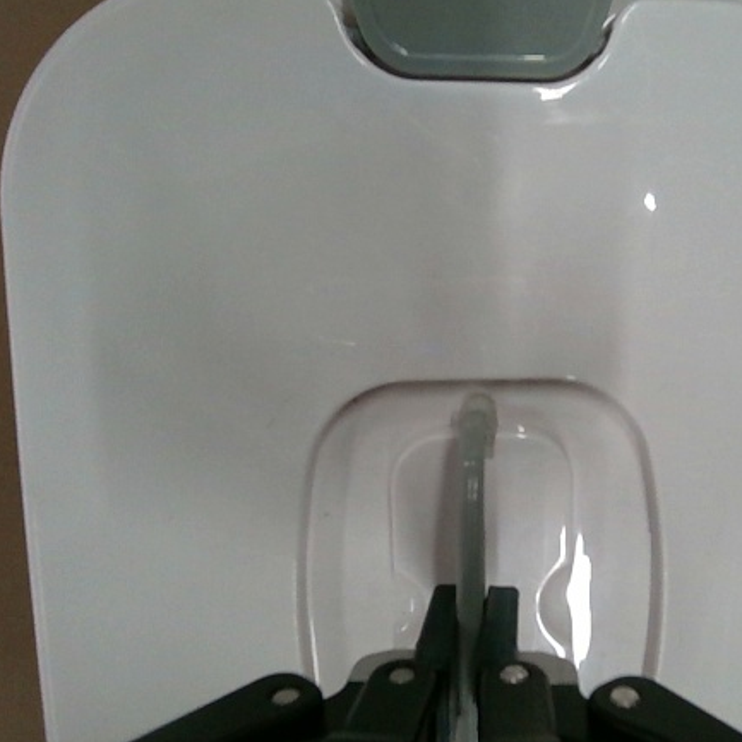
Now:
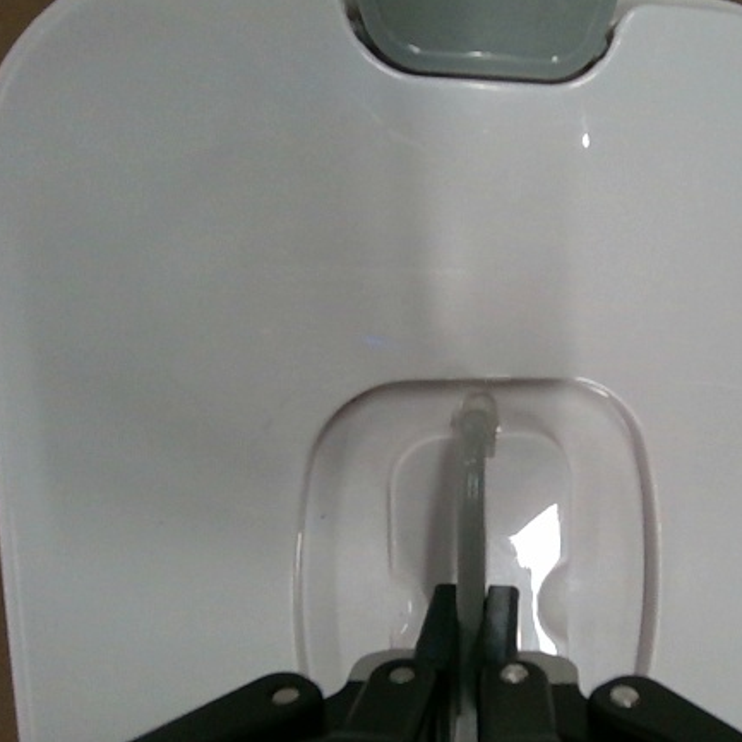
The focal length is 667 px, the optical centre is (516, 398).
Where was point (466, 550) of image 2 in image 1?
moved
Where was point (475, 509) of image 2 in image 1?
moved
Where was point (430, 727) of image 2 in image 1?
on the gripper
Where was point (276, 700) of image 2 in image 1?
on the gripper
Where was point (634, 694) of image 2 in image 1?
on the gripper
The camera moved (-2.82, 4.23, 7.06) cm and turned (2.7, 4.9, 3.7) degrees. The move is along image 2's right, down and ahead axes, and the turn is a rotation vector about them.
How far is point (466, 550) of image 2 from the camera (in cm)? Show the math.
Match in image 1: it moved, so can't triangulate
Depth: about 16.0 cm
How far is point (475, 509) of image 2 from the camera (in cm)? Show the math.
Match in image 1: it moved, so can't triangulate
Depth: about 16.6 cm
